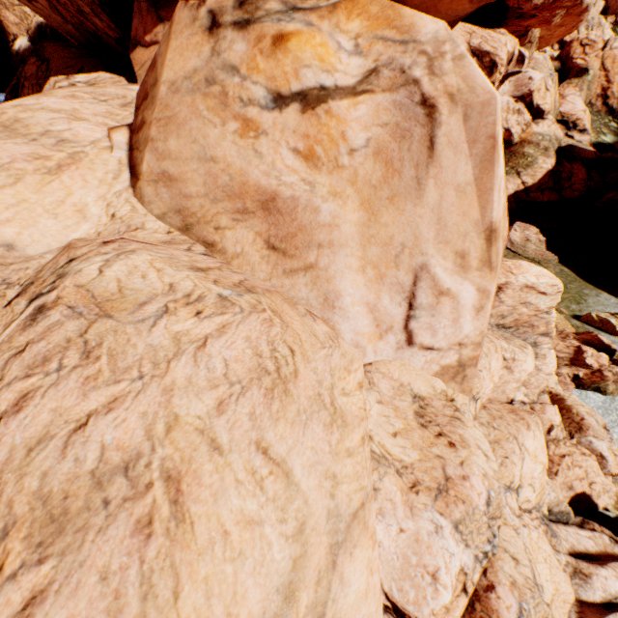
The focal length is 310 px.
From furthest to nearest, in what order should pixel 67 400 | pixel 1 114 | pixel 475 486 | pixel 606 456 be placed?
pixel 606 456, pixel 1 114, pixel 475 486, pixel 67 400

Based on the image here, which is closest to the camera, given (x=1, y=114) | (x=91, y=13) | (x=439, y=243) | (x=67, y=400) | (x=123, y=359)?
(x=67, y=400)

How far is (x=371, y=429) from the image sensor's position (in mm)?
3727

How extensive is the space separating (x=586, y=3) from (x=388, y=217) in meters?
39.8

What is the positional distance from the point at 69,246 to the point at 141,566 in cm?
388

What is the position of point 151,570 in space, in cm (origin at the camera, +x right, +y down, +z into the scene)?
(-89, 147, 173)

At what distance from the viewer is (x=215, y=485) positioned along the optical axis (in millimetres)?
2096

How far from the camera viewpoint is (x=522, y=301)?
945 cm

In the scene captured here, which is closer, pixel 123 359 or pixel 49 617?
pixel 49 617

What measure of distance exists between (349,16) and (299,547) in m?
6.07

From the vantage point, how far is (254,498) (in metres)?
2.12

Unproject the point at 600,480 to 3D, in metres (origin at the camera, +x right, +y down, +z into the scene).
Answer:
(8.83, 5.20, 9.37)

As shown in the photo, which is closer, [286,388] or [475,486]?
[286,388]

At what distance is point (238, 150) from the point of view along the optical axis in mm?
4434

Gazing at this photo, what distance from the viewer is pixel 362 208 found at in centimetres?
418

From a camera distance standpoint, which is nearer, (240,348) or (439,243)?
(240,348)

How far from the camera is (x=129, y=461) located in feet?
6.86

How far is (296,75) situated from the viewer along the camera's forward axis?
4.14 m

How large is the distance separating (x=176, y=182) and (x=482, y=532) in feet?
19.4

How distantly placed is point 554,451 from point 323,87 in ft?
38.5

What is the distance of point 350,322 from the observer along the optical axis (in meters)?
4.33

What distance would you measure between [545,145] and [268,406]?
115ft

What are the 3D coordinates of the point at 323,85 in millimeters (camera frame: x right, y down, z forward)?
(187, -2990, 4133)
